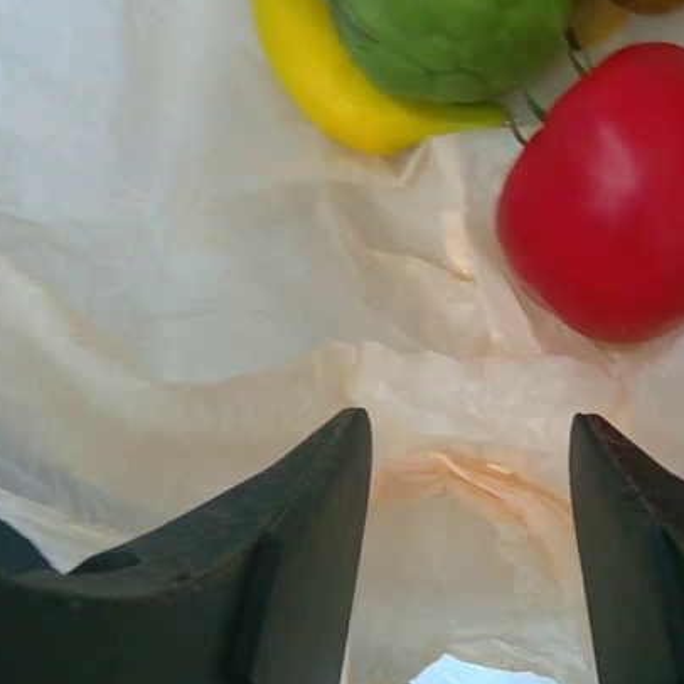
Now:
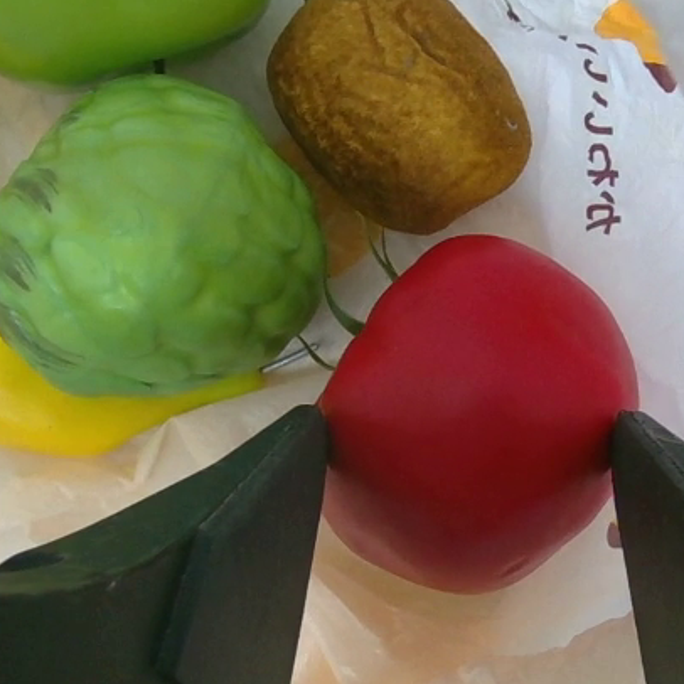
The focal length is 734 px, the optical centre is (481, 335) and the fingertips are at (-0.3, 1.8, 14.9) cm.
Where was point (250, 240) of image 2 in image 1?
out of view
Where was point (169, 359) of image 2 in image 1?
[441, 42]
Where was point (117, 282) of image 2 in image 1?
out of view
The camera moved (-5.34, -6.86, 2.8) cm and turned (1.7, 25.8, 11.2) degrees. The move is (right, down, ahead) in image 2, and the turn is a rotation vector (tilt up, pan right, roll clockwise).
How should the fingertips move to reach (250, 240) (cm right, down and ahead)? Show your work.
Match in image 1: out of view, so can't triangulate
Depth by eye ≈ 15.3 cm
Right of the camera = (x - centre x) · depth / focal length = (250 - 481) · 15.3 / 734 = -4.8 cm
Down from the camera = (y - centre y) · depth / focal length = (240 - 335) · 15.3 / 734 = -2.0 cm
From the fingertips = (right, down, depth) - fingertips = (-4.8, -2.0, 15.3) - (-0.3, 1.8, 14.9) = (-4.5, -3.8, 0.4) cm
Would closing now pinch that exact spot? no
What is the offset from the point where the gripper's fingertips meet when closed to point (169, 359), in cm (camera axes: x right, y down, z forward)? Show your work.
Match in image 1: (441, 42)
Lens distortion: small
With the camera's turn undone = (441, 42) rotated by (-1.7, -25.8, -11.2) degrees = (13, 74)
Disparity in y = 74 - 359 = -285 px
Pixels from centre = 74 - 335 = -261 px
Depth = (focal length · move down - pixels from centre · move ahead) / disparity = (734 · (-6.86) - (-261) · 2.8) / (-285) = (-5035.24 - (-730.8)) / (-285) = -4304.44 / (-285) = 15.1 cm
Right of the camera = (x - centre x) · depth / focal length = (169 - 481) · 15.1 / 734 = -6.4 cm
Down from the camera = (y - centre y) · depth / focal length = (359 - 335) · 15.1 / 734 = 0.5 cm
From the fingertips = (right, down, depth) - fingertips = (-6.4, 0.5, 15.1) - (-0.3, 1.8, 14.9) = (-6.1, -1.3, 0.2) cm
Would closing now pinch that exact spot? no
